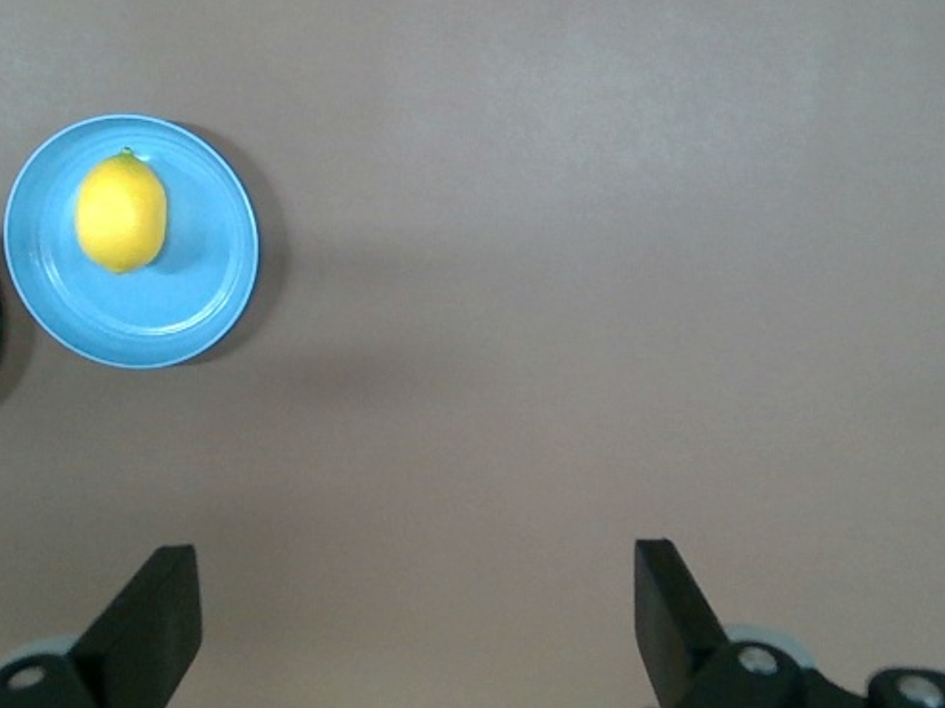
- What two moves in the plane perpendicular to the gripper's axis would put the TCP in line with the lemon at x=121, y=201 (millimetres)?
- 233 millimetres left; 75 millimetres up
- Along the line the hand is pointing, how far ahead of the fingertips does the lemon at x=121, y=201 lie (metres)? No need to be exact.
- 0.38 metres
